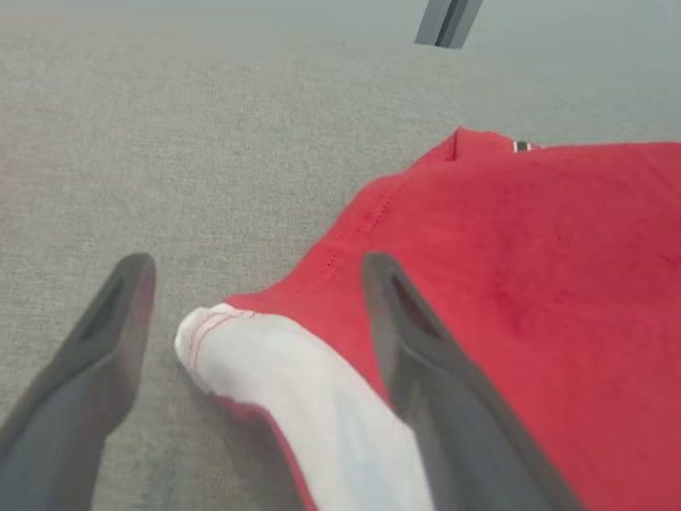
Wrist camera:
[request] How far away does the point at (233, 478) sit from the point where this was shot, in millimeters? Return JSON.
[reply] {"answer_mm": 157}
[request] Can you tell how far the point at (13, 48) is from the camera, in millimeters? Return JSON.
[reply] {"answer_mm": 282}
[request] How far is the point at (669, 331) from where the picture was taken, in millimeters? Return JSON.
[reply] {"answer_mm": 163}
[request] The point at (432, 136) is further than the point at (96, 418) by how much, in millimeters? Return JSON.
[reply] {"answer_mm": 227}
[request] Not the pixel distance, the real one: how far is the point at (432, 136) from the point at (495, 296), in millimeters? Return JSON.
[reply] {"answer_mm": 136}
